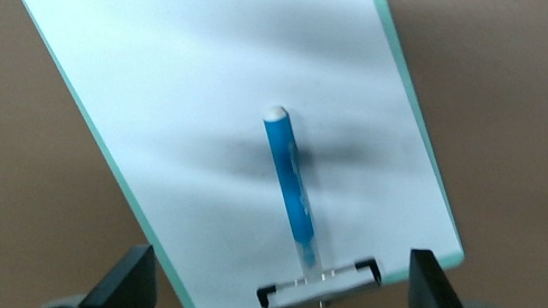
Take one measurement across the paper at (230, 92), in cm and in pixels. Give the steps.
Physical size ≈ 22.1 cm
Opposite edges: (94, 135), (397, 41)
Size in pixels = sqrt((397 - 94)^2 + (135 - 41)^2) = 317 px
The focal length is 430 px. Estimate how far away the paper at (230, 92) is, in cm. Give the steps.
Distance from the camera = focal length * physical size / size in pixels = 430 * 22.1 / 317 = 30.0 cm
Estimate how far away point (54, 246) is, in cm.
33.7
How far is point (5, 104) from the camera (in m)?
0.305
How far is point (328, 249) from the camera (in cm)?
32.2
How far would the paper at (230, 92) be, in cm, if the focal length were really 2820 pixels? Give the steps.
Distance from the camera = focal length * physical size / size in pixels = 2820 * 22.1 / 317 = 196.6 cm
